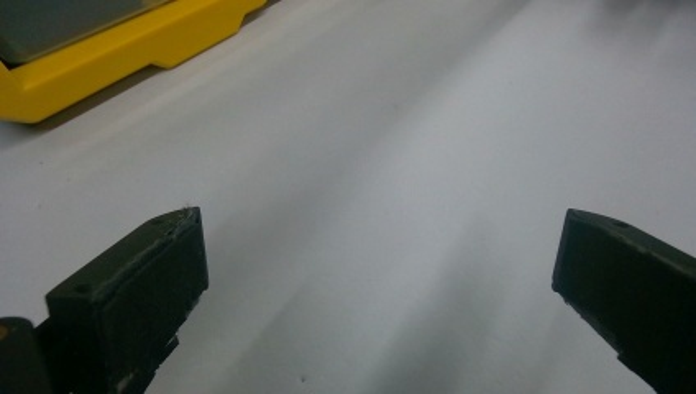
- Compute the depth of the surface at (119, 115) in camera coordinates.
A. 12.0 centimetres
B. 8.3 centimetres
C. 5.7 centimetres
D. 17.4 centimetres
- D
- From where this photo was taken, how far away is the surface at (363, 22)?
A. 10.7 centimetres
B. 23.5 centimetres
C. 51.2 centimetres
- B
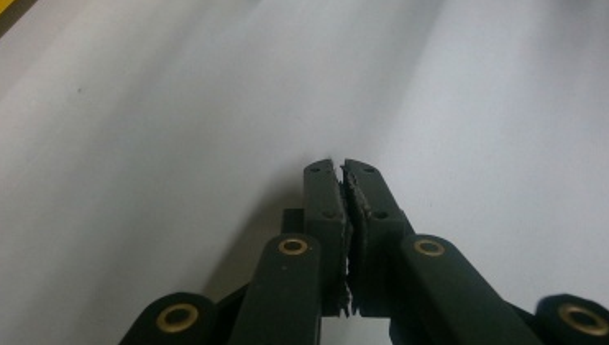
- Compute the depth of the surface at (100, 321) in camera coordinates.
A. 18.4 centimetres
B. 9.7 centimetres
- B
- From where this photo was taken, how far away is the surface at (444, 188)?
A. 12.2 centimetres
B. 8.4 centimetres
- A
